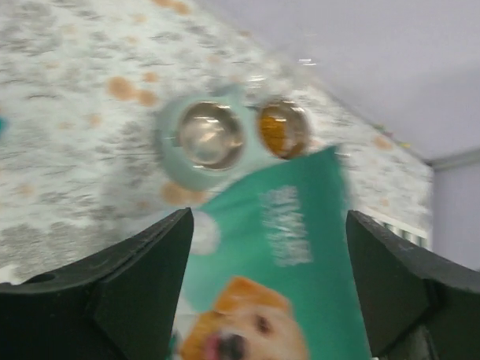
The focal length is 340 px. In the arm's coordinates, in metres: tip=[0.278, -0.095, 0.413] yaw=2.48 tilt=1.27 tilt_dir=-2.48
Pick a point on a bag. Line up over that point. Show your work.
Bag: at (267, 308)
Where the gripper would land: (89, 260)
Error right in the image ≈ 0.086 m
Error up in the image ≈ -0.047 m
Image right, in the arm's axes = (cos(yaw), sin(yaw)) = (cos(2.48), sin(2.48)) = (-0.789, 0.614)
Image up, in the arm's axes = (-sin(yaw), cos(yaw)) = (-0.614, -0.789)
Move = error right × image right + error up × image up = 0.086 × (-0.789, 0.614) + (-0.047) × (-0.614, -0.789) = (-0.039, 0.090) m
New position = tip + move = (0.278, -0.095) + (-0.039, 0.090) = (0.239, -0.005) m
Distance to move = √((-0.039)² + 0.090²) = 0.098 m
Lined up already (within 0.02 m)? 0.098 ≥ 0.02, so no
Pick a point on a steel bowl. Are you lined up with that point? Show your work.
Steel bowl: at (209, 137)
Where the gripper would land: (89, 260)
Error right in the image ≈ 0.148 m
Error up in the image ≈ 0.207 m
Image right, in the arm's axes = (cos(yaw), sin(yaw)) = (cos(2.48), sin(2.48)) = (-0.789, 0.614)
Image up, in the arm's axes = (-sin(yaw), cos(yaw)) = (-0.614, -0.789)
Move = error right × image right + error up × image up = 0.148 × (-0.789, 0.614) + 0.207 × (-0.614, -0.789) = (-0.244, -0.072) m
New position = tip + move = (0.278, -0.095) + (-0.244, -0.072) = (0.034, -0.167) m
Distance to move = √((-0.244)² + (-0.072)²) = 0.254 m
Lined up (within 0.02 m)? 0.254 ≥ 0.02, so no
